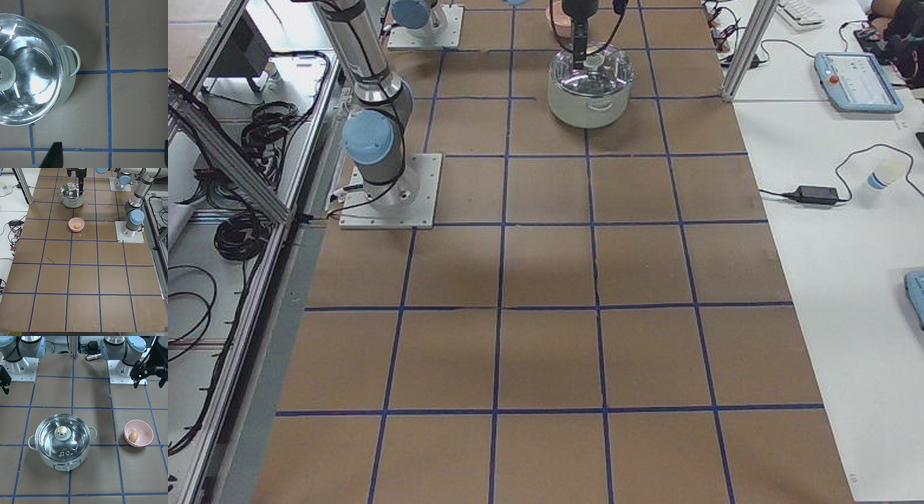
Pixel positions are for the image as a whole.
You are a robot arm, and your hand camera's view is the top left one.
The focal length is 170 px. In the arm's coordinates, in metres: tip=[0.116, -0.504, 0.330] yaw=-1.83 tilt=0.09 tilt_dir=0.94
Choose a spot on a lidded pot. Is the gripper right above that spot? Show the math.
Lidded pot: at (67, 89)
Spot straight below the gripper: (113, 97)
Gap right in the image ≈ -0.114 m
Gap up in the image ≈ 0.031 m
Image right, in the arm's axes = (cos(yaw), sin(yaw)) = (cos(-1.83), sin(-1.83)) = (-0.256, -0.967)
Image up, in the arm's axes = (-sin(yaw), cos(yaw)) = (0.967, -0.256)
Move = gap right × image right + gap up × image up = -0.114 × (-0.256, -0.967) + 0.031 × (0.967, -0.256) = (0.059, 0.102) m
Target = tip + move = (0.116, -0.504) + (0.059, 0.102) = (0.175, -0.402) m
Distance to move = √(0.059² + 0.102²) = 0.118 m
Lined up (within 0.02 m)? 0.118 ≥ 0.02, so no
